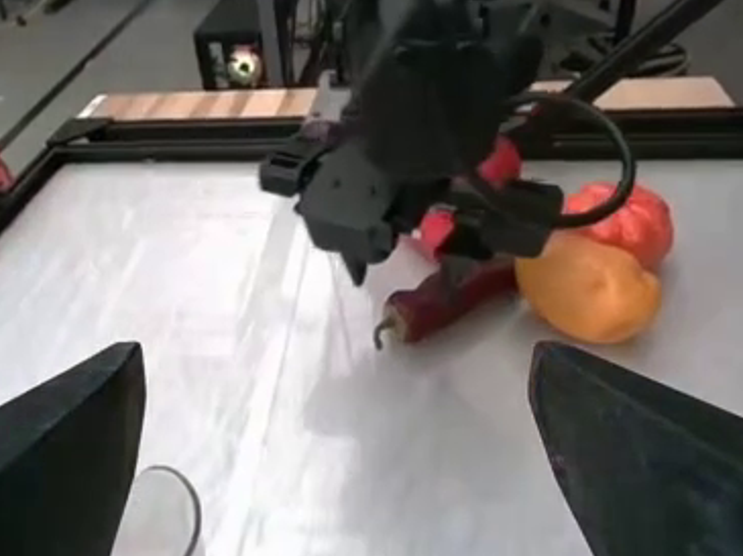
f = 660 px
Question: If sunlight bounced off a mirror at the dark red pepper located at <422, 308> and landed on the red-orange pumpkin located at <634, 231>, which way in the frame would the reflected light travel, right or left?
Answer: Right

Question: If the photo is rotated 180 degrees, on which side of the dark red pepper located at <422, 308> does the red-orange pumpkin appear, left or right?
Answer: Left

